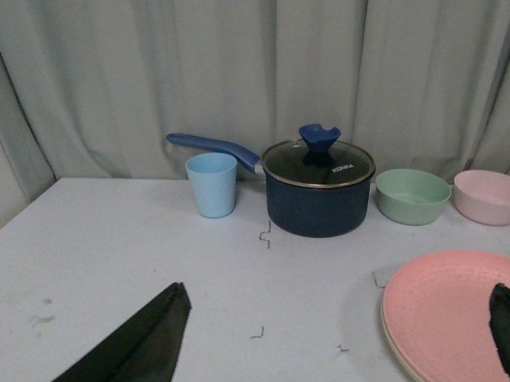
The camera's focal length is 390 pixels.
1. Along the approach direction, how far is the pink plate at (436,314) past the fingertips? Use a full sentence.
The pink plate at (436,314) lies ahead of the gripper tips, along the gripper axis, by 22.6 centimeters.
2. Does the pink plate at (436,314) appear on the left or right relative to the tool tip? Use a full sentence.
The pink plate at (436,314) is positioned to the gripper's right.
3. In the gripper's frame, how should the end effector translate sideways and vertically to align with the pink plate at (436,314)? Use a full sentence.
To line the gripper up with the pink plate at (436,314) in its own frame, it should move 14.5 centimeters to the right and 24.5 centimeters down.
